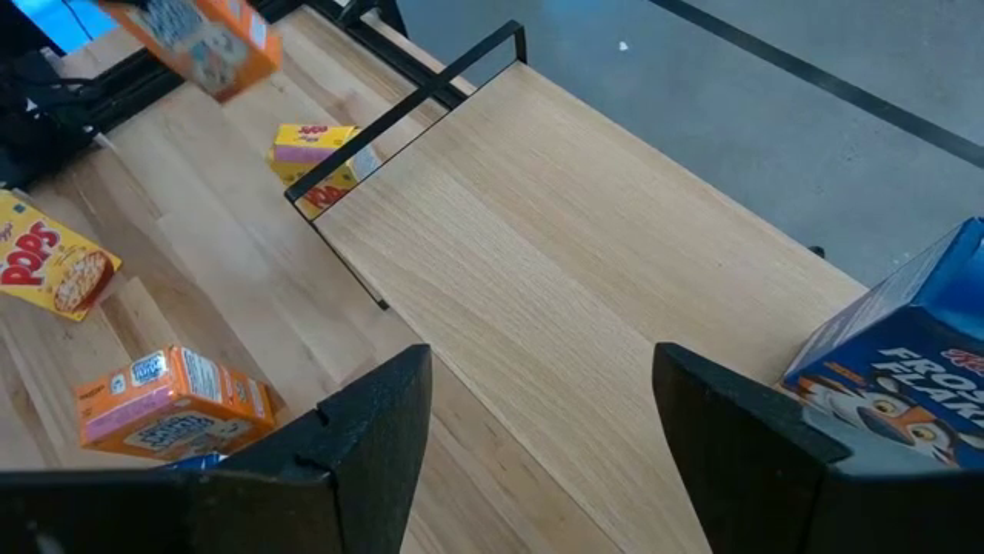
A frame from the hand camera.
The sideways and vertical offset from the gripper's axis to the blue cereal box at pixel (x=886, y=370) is 12.9 centimeters right and 3.9 centimeters down.
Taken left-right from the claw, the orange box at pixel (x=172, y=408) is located 22.9 centimeters left.
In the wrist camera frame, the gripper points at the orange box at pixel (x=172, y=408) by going down.
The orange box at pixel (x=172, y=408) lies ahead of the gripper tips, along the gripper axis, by 18.0 centimeters.
